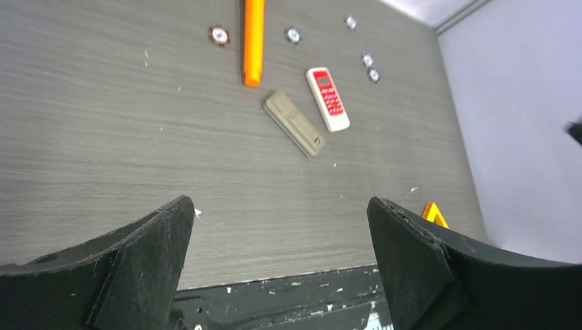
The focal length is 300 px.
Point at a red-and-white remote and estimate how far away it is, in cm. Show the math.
Position in the image: (322, 85)
Edge pixels: (315, 68), (340, 129)
Apparent size = √((340 − 315)² + (129 − 68)²) = 66 px
Real size ≈ 13.3 cm
Distance from the camera = focal length × real size ÷ apparent size = 300 × 13.3 ÷ 66 = 60.5 cm
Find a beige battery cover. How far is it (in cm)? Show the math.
Position in the image: (289, 118)
Edge pixels: (270, 97), (319, 151)
Apparent size = √((319 − 270)² + (151 − 97)²) = 73 px
Real size ≈ 13.1 cm
Distance from the camera = focal length × real size ÷ apparent size = 300 × 13.1 ÷ 73 = 53.8 cm
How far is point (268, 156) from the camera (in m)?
0.500
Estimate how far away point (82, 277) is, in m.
0.065
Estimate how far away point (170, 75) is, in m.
0.447
